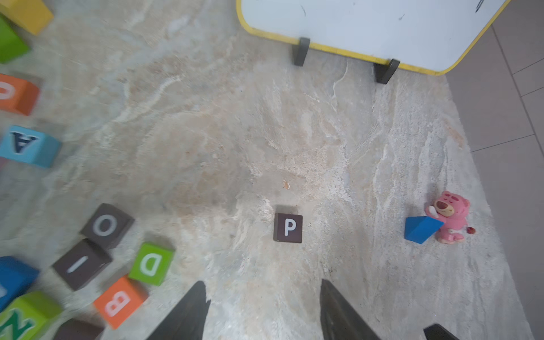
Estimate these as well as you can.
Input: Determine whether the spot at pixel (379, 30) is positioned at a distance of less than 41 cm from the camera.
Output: Yes.
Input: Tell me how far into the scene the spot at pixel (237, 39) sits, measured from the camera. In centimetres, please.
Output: 24.6 cm.
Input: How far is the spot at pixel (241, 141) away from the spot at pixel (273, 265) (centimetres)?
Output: 13.7 cm.
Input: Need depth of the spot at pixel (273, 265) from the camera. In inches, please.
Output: 8.3 in.
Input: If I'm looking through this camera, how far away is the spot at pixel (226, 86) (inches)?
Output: 9.2 in.
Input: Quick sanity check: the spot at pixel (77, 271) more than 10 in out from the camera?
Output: No.
